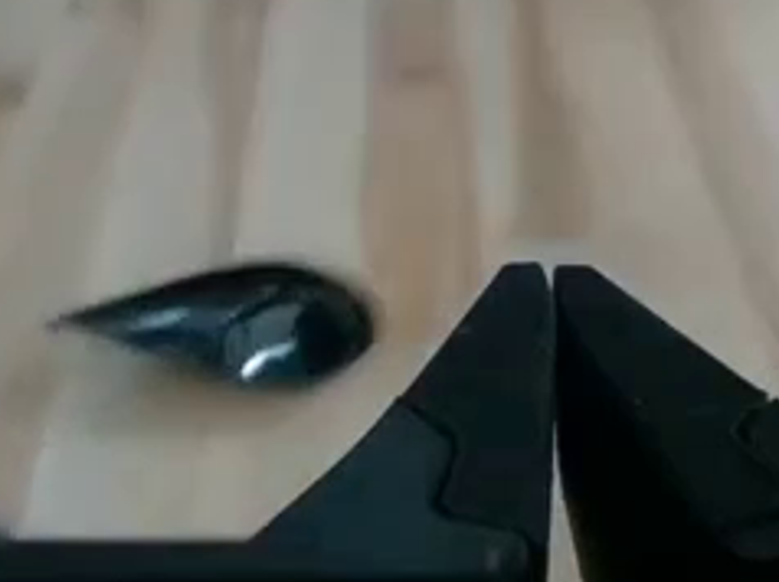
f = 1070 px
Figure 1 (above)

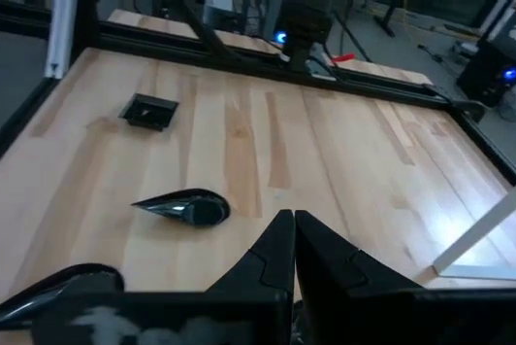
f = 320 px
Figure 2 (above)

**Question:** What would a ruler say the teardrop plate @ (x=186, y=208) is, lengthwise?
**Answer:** 0.092 m.

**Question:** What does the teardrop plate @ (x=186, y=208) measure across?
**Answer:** 0.034 m.

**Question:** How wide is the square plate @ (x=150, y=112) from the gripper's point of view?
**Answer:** 0.061 m.

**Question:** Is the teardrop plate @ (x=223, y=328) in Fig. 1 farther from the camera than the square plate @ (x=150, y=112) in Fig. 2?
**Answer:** No.

